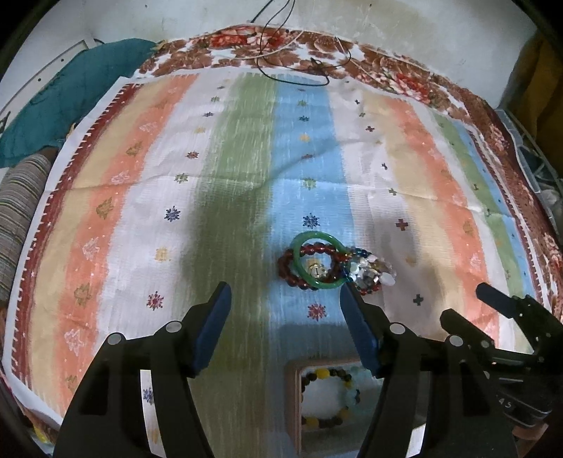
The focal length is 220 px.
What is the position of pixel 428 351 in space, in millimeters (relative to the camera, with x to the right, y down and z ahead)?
(58, 48, 64)

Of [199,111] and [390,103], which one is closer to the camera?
[199,111]

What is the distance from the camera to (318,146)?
1.147 ft

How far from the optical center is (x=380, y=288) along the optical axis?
24.9cm

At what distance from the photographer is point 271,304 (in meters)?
0.228

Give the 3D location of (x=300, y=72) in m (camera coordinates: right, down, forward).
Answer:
(0.045, -0.461, 0.498)

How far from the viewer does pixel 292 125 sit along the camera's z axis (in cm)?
36.9

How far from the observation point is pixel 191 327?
7.9 cm

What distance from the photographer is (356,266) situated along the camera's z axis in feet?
0.812

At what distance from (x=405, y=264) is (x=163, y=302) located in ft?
1.021

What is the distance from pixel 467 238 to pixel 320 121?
1.223 ft

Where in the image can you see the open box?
(292, 395)

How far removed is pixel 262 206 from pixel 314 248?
0.290 ft

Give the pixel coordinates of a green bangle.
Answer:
[318, 261]

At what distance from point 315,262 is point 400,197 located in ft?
0.617

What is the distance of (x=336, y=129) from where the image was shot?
0.380m

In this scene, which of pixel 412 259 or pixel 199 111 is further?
pixel 199 111

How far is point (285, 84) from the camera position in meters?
0.445

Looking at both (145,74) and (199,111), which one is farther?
(145,74)

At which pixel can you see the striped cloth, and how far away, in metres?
[246, 159], 0.319 metres
